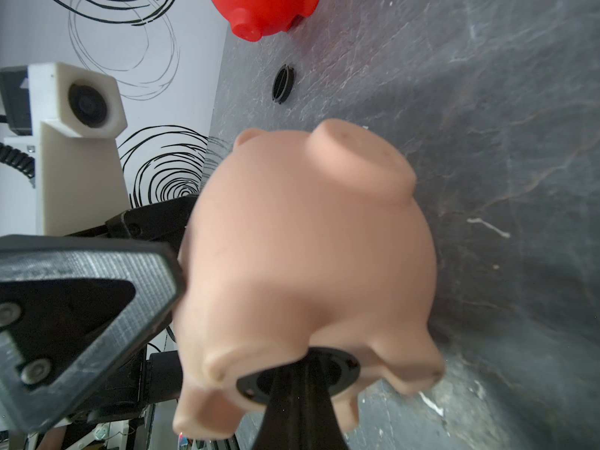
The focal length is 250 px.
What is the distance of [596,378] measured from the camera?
0.073m

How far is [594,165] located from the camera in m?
0.079

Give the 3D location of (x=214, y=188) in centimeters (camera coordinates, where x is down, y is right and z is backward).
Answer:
(-1.1, -2.7, -7.7)

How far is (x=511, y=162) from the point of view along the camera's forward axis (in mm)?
96

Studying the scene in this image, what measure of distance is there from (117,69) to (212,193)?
2.091ft

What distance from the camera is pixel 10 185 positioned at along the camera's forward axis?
0.468 metres

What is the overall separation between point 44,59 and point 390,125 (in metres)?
0.660

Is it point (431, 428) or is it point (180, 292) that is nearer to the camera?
point (180, 292)

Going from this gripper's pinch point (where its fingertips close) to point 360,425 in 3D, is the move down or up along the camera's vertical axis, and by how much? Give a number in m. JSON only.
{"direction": "down", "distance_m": 0.051}

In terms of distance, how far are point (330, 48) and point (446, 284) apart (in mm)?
190

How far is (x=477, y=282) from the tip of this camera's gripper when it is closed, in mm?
77

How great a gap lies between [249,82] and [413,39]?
0.956 feet

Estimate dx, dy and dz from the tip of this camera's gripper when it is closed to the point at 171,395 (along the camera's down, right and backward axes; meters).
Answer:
(0.180, -0.185, -0.267)

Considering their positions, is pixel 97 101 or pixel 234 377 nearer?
pixel 234 377

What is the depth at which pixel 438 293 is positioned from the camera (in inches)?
4.43

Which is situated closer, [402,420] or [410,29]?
[402,420]

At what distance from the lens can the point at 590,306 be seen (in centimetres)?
7.6

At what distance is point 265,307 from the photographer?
0.065 m

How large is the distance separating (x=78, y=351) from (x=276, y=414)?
8.5 centimetres

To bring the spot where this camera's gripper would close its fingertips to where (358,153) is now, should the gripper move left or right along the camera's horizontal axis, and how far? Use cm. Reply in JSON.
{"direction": "right", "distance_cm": 1.7}

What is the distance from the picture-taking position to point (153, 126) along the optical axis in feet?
1.867

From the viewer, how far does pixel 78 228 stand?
0.447ft

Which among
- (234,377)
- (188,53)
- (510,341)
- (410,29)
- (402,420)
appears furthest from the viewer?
(188,53)

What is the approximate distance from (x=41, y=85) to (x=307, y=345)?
0.162m

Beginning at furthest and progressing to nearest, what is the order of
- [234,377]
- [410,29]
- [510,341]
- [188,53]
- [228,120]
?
[188,53] > [228,120] > [410,29] > [510,341] > [234,377]

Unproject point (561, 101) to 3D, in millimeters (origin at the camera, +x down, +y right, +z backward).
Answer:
(-39, 89, -87)

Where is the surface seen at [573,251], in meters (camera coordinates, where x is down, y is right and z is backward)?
(0.008, 0.086, -0.080)
